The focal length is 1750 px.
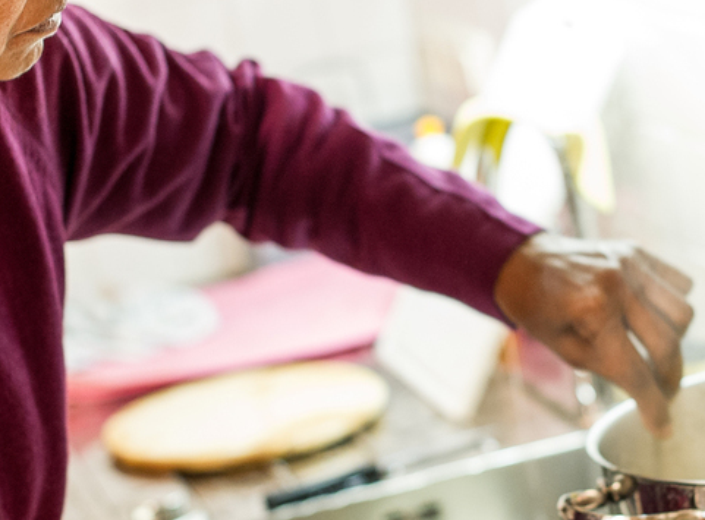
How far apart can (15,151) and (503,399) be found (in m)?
0.87

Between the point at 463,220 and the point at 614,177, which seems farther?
the point at 614,177

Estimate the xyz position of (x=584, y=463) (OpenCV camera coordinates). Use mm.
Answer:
(232, 204, 1747)

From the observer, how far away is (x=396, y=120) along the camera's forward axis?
2483 millimetres

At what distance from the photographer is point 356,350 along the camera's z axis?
2.18 metres

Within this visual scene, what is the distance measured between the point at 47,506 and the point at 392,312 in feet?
3.10

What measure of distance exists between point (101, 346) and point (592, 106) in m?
0.81

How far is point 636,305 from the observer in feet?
4.02

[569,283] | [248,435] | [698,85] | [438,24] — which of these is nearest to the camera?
[569,283]

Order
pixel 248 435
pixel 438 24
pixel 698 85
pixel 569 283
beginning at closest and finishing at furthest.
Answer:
pixel 569 283 → pixel 698 85 → pixel 248 435 → pixel 438 24

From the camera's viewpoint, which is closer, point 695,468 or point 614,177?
point 695,468

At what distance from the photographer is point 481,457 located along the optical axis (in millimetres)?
1776

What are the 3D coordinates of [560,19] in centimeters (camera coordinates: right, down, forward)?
(22, -25, 180)

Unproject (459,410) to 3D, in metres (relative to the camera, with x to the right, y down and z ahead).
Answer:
(0.12, 0.17, 1.93)

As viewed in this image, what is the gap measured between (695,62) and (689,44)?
17mm

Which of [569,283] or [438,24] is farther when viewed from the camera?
[438,24]

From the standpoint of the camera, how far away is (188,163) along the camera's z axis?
1385mm

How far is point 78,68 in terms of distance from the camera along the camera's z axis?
1.31m

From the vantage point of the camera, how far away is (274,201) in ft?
4.60

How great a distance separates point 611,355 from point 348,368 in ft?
2.90

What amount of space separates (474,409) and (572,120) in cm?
37

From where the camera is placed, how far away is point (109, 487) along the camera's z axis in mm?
1884

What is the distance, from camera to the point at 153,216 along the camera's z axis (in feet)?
4.65
